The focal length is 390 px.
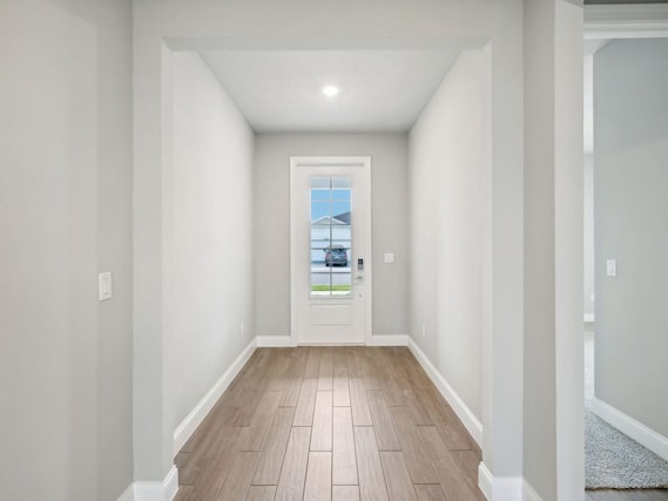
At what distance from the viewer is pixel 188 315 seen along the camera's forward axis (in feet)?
8.47

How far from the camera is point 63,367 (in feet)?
4.63

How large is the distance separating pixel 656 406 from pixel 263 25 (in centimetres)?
312

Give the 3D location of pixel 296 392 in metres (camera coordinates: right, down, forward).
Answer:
(-0.33, 1.23, 3.34)

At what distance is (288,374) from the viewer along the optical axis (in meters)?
3.81

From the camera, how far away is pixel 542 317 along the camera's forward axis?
5.64ft

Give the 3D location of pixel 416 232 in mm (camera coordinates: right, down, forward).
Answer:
(931, -199, 4360)

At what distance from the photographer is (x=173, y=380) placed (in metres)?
2.03

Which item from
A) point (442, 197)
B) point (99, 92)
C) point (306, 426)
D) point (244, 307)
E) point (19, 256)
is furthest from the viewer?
point (244, 307)

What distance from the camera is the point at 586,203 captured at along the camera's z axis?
6176 mm

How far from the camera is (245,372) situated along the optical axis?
389 centimetres

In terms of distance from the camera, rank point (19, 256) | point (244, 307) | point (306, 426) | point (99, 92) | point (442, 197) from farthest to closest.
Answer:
1. point (244, 307)
2. point (442, 197)
3. point (306, 426)
4. point (99, 92)
5. point (19, 256)

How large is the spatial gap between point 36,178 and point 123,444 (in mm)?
1265

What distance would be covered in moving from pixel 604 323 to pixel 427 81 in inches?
92.4

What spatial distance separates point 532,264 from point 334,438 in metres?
1.66

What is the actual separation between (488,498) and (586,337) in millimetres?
4423

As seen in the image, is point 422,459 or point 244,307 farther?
point 244,307

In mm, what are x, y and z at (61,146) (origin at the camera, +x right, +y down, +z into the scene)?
(-989, -379, 1407)

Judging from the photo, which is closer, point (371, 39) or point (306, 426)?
point (371, 39)

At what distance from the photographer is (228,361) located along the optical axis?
360 centimetres

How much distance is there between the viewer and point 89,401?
1562 mm

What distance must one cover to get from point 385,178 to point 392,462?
133 inches

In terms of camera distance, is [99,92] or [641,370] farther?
[641,370]
